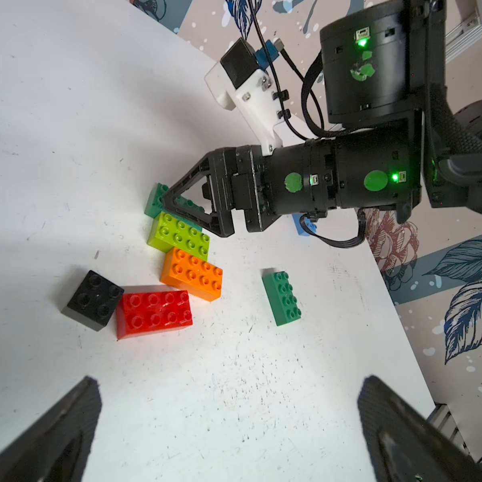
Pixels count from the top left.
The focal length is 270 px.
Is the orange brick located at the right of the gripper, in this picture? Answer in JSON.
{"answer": false}

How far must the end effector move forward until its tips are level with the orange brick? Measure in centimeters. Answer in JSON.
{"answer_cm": 16.4}

